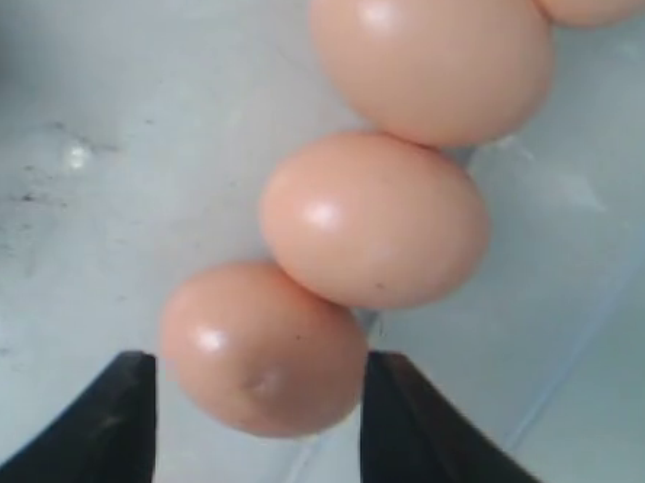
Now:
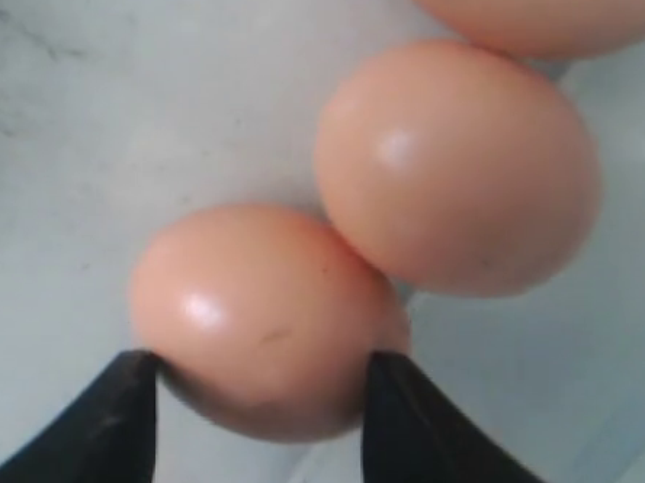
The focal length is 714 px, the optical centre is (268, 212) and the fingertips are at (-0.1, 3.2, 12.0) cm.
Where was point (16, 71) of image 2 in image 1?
[69, 162]
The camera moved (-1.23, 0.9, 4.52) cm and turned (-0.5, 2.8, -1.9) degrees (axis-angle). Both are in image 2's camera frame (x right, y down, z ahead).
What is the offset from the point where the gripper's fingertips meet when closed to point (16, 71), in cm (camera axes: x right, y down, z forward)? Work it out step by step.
Same point in image 1: (69, 162)
Lens distortion: small
With the camera's turn undone = (69, 162) rotated by (0.5, -2.8, 1.9) degrees = (33, 148)
Shift in y = 148 − 71 = 77 px
Pixels from centre = 148 − 212 = -64 px
Depth = (focal length × move down − pixels from centre × move ahead) / shift = (714 × 0.9 − (-64) × 4.52) / 77 = (642.6 − (-289.28)) / 77 = 931.88 / 77 = 12.1 cm
Right of the camera = (x − centre x) × depth / focal length = (16 − 268) × 12.1 / 714 = -4.3 cm
Down from the camera = (y − centre y) × depth / focal length = (71 − 212) × 12.1 / 714 = -2.4 cm
From the fingertips = (right, down, depth) − fingertips = (-4.3, -2.4, 12.1) − (-0.1, 3.2, 12.0) = (-4.2, -5.6, 0.1) cm
Would the fingertips close on that exact spot? no
